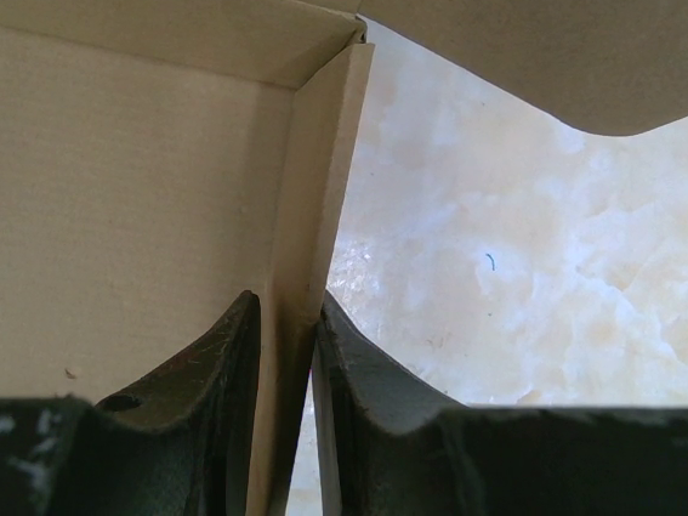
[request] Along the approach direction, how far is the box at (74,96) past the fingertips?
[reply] Roughly 0.055 metres ahead of the tips.
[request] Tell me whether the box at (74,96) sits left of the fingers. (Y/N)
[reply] Y
